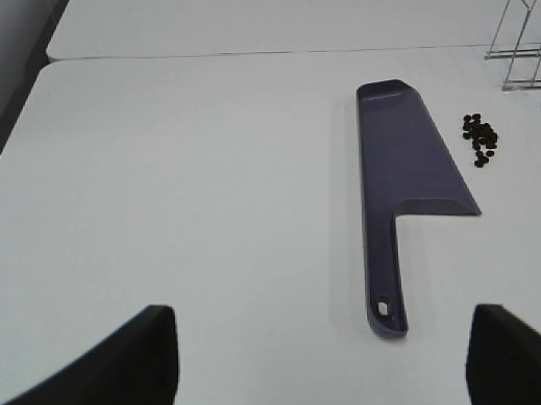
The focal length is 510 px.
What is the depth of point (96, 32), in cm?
66.7
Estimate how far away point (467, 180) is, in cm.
50.2
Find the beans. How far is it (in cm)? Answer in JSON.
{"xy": [480, 142], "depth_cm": 53.5}
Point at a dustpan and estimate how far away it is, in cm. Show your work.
Pixel: (404, 177)
Edge pixels: (361, 211), (477, 205)
Apparent span = sqrt((477 - 361)**2 + (211 - 205)**2) = 116 px
Actual span ~ 10.8 cm
Depth = focal length * actual span / apparent span = 510 * 10.8 / 116 = 47.5 cm
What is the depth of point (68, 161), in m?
0.51
